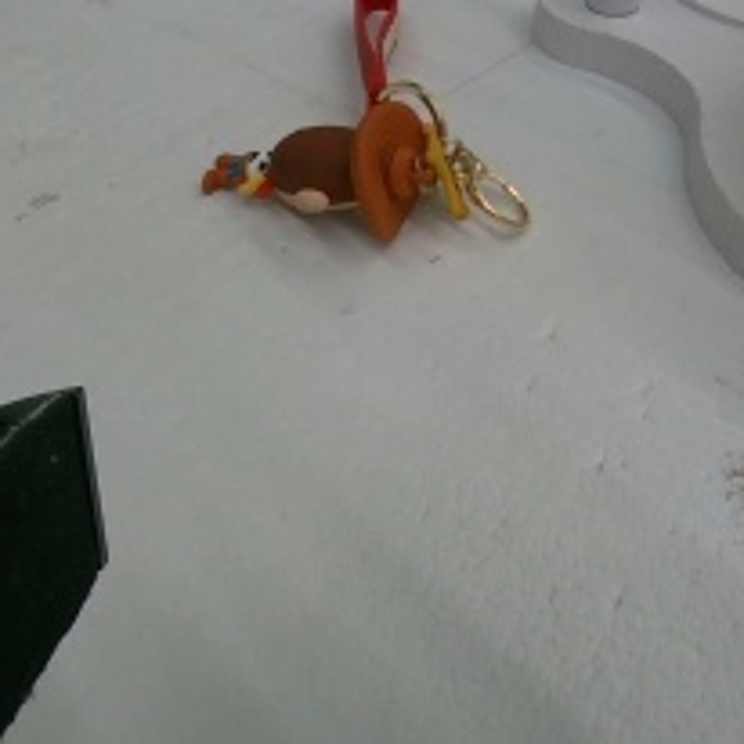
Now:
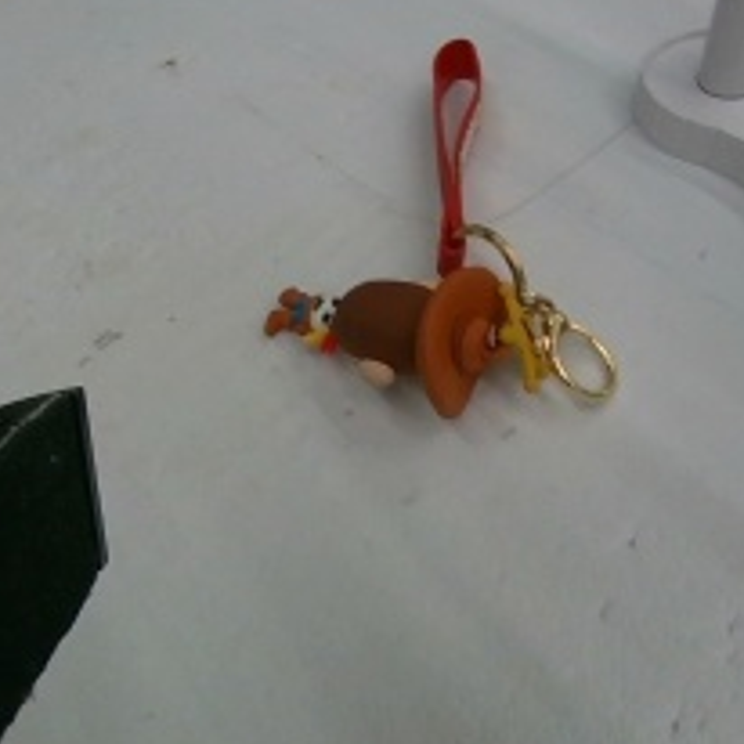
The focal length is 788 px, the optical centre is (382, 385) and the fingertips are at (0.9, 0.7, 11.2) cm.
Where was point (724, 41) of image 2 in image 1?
out of view
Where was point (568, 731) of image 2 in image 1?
[504, 476]
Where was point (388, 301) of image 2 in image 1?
[319, 141]
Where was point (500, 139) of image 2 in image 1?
[415, 53]
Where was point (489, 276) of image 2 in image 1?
[412, 114]
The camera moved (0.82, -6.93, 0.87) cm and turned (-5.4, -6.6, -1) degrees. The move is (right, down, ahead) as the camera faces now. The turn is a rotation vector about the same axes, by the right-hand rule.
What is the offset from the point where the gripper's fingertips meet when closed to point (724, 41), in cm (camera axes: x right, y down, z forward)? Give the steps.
Match in image 1: out of view, so can't triangulate
Depth ≈ 25.0 cm
Right of the camera ≈ 11.0 cm
Down from the camera ≈ -11.0 cm
Offset = (right, down, depth) − fingertips = (11.0, -11.0, 25.0) − (0.9, 0.7, 11.2) = (10.1, -11.7, 13.8) cm
If I closed now, would that point be between the fingertips? no
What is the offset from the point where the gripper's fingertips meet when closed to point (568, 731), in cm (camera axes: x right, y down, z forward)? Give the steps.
Match in image 1: (504, 476)
Lens distortion: small
With the camera's turn undone = (504, 476) rotated by (5.4, 6.6, 1) degrees = (597, 406)
Parallax in y = 406 − 731 = -325 px
Pixels from centre = 406 − 385 = 21 px
Depth = (focal length × move down − pixels from centre × move ahead) ÷ parallax = (788 × (-6.93) − 21 × 0.87) ÷ (-325) = (-5460.84 − 18.27) ÷ (-325) = -5479.11 ÷ (-325) = 16.9 cm
Right of the camera = (x − centre x) × depth ÷ focal length = (568 − 382) × 16.9 ÷ 788 = 4.0 cm
Down from the camera = (y − centre y) × depth ÷ focal length = (731 − 385) × 16.9 ÷ 788 = 7.4 cm
Offset = (right, down, depth) − fingertips = (4.0, 7.4, 16.9) − (0.9, 0.7, 11.2) = (3.1, 6.7, 5.7) cm
If I closed now, would that point be between the fingertips? no
